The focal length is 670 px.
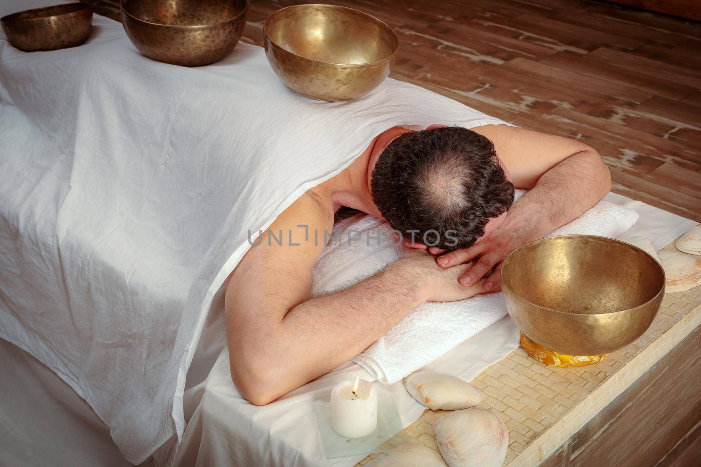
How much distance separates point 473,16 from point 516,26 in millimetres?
288

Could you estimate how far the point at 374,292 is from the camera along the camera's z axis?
1.18 meters

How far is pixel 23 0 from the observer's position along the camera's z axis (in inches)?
84.8

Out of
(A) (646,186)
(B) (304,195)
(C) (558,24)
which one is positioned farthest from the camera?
(C) (558,24)

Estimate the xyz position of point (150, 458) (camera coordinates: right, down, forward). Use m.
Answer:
(-0.46, 0.52, 1.54)

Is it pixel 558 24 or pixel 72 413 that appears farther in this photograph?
pixel 558 24

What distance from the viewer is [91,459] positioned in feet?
5.26

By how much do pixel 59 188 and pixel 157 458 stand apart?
0.73 metres

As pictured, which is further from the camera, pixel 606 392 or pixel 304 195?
pixel 304 195

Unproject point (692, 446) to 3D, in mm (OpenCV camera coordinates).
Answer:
(747, 466, 1460)

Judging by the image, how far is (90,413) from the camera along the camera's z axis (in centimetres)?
167

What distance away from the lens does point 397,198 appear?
1.27 meters

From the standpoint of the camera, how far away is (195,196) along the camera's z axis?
4.91 ft

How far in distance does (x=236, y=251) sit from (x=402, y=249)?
0.36 m

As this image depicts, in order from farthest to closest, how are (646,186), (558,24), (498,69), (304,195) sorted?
(558,24)
(498,69)
(646,186)
(304,195)

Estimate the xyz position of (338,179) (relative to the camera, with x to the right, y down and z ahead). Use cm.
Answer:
(-3, -12, 146)

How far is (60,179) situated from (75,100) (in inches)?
8.0

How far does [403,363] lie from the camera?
1090mm

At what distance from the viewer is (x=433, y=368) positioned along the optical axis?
1116mm

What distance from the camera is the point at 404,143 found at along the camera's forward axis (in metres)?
1.30

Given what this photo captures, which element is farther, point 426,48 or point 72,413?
point 426,48

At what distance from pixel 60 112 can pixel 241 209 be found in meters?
0.73

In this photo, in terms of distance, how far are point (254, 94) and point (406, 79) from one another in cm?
174
